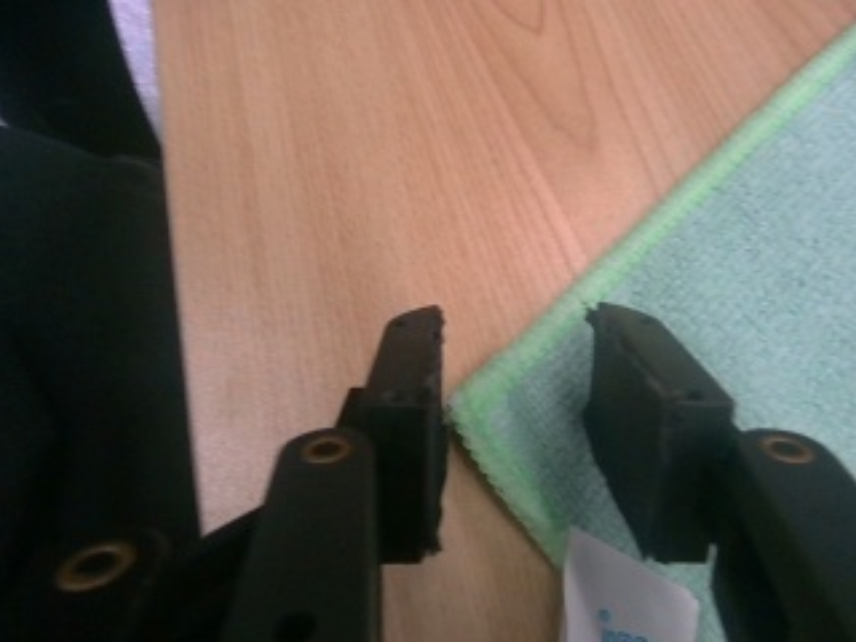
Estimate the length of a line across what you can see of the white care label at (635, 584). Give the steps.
Actual span ≈ 1.6 cm
Edges: (563, 584), (678, 584)
Span in pixels = 678 − 563 = 115 px
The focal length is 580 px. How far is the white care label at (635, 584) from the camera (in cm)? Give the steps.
Distance from the camera = focal length × actual span / span in pixels = 580 × 1.6 / 115 = 8.1 cm
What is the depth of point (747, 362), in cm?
10.1
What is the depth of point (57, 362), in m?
0.134
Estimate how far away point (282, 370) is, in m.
0.119
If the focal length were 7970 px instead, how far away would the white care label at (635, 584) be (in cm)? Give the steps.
Distance from the camera = focal length × actual span / span in pixels = 7970 × 1.6 / 115 = 110.9 cm
